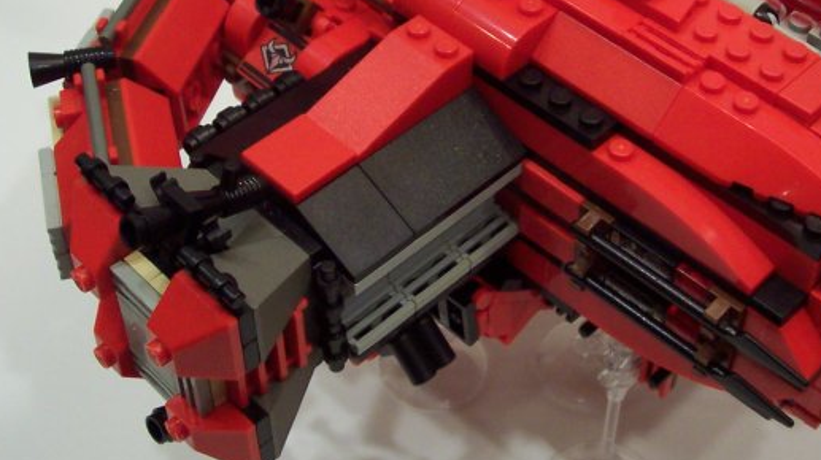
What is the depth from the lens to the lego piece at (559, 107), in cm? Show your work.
Edges: (512, 75), (609, 136)
Real size parallel to the image plane ~ 2.3 cm
Apparent size = sqrt((609 - 512)**2 + (136 - 75)**2) = 115 px
Focal length ~ 1360 px
Distance from the camera = focal length * real size / apparent size = 1360 * 2.3 / 115 = 27.2 cm
